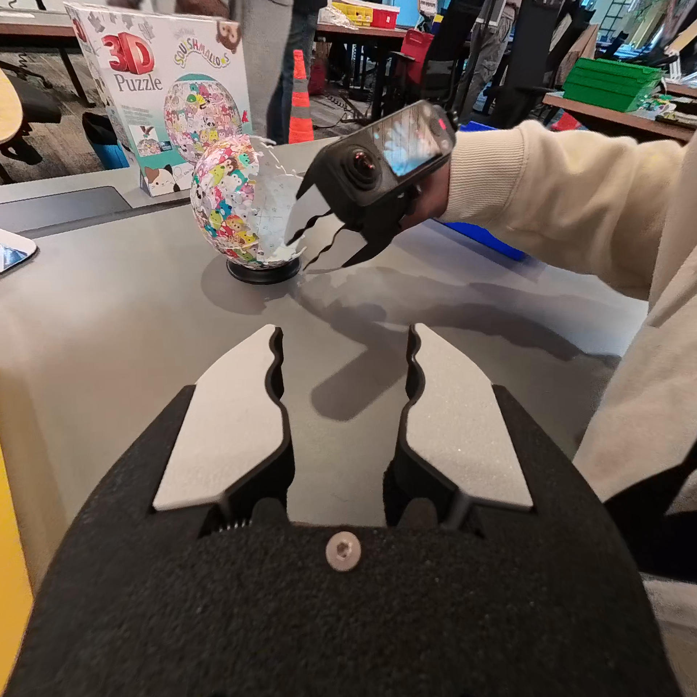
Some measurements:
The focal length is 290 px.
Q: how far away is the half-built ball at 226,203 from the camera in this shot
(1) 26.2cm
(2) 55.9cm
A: 1
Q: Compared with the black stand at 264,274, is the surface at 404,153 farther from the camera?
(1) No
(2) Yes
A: 1
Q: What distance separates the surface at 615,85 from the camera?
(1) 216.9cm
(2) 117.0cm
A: 2
